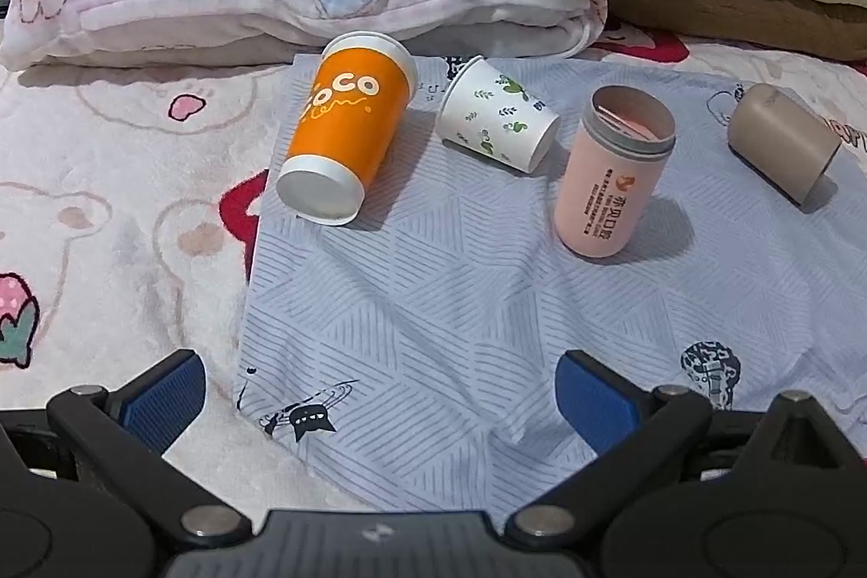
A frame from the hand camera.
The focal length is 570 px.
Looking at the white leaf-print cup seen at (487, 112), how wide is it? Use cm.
6.3 cm
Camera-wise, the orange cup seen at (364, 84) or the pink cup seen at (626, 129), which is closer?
the pink cup
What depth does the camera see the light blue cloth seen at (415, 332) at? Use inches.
13.8 in
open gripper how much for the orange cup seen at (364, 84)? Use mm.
68 mm
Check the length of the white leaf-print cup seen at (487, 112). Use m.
0.089 m
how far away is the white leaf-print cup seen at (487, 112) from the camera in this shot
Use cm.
42.1 cm
